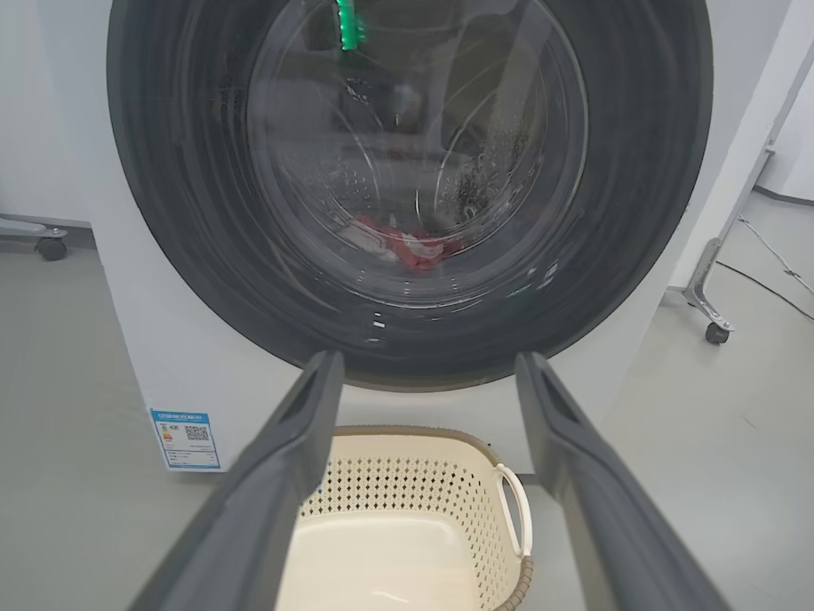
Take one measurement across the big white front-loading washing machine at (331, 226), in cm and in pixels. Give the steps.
True size ≈ 49.8 cm
Edges: (93, 226), (676, 226)
Size in pixels = 676 − 93 = 583 px
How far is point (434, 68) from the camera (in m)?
0.366
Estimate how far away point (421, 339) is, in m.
0.415
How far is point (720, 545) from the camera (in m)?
0.580
